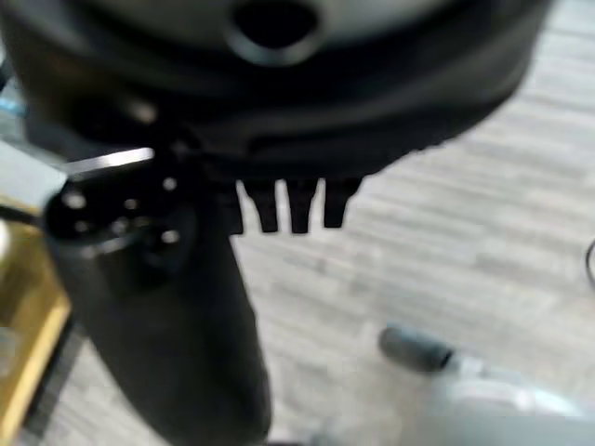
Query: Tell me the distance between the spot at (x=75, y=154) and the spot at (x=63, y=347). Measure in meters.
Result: Straight line: 0.889 m.
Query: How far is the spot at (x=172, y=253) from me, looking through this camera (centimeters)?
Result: Maybe 6.2 cm.
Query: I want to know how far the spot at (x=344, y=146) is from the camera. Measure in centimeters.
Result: The spot at (x=344, y=146) sits about 6.0 cm away.
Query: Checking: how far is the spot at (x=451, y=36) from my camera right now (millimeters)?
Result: I'd say 41 mm.
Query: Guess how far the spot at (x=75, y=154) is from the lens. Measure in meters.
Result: 0.057 m.
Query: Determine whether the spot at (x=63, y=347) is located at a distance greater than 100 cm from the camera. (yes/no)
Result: No.
